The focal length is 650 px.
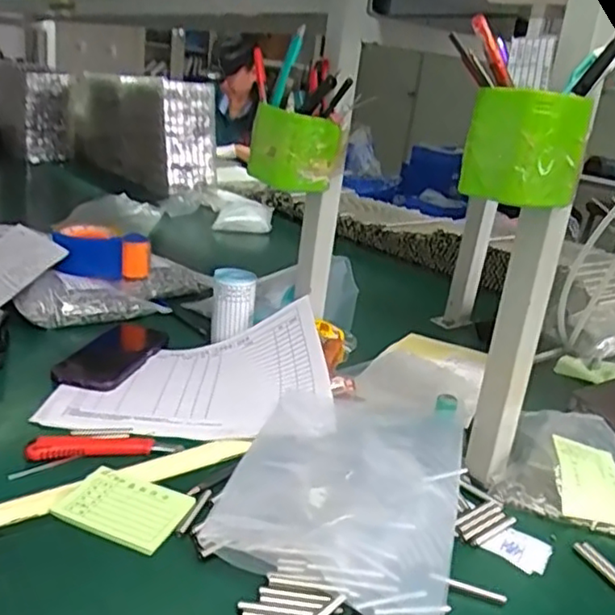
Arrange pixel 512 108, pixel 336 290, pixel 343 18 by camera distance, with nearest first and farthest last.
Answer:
pixel 512 108, pixel 343 18, pixel 336 290

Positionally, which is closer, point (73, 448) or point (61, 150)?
point (73, 448)

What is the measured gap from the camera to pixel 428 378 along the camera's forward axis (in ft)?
2.604

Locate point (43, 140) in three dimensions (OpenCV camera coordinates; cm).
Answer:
(-89.0, -56.3, 218.9)

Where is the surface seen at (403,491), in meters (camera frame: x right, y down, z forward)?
(0.087, 0.167, 0.590)

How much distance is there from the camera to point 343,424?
2.240ft

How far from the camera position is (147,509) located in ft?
1.763

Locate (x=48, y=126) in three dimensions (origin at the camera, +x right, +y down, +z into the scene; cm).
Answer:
(-90.2, -63.2, 226.1)

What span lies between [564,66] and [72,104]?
2064mm

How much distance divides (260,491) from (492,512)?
21.7cm

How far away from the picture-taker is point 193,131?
6.137 feet

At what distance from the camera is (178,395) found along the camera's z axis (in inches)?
29.10

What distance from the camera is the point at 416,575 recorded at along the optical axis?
1.621ft

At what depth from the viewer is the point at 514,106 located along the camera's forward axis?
47.5 centimetres

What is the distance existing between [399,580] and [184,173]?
5.214ft

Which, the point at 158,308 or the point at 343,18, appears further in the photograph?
the point at 158,308

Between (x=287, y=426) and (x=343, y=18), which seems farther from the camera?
(x=343, y=18)

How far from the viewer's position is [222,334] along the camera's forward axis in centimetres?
85.6

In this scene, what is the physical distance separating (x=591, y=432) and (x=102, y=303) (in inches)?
25.73

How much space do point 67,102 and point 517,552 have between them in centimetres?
215.2

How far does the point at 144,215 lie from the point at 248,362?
89.8cm

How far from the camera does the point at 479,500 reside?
600 millimetres

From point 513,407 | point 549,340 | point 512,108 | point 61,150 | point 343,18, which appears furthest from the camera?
point 61,150
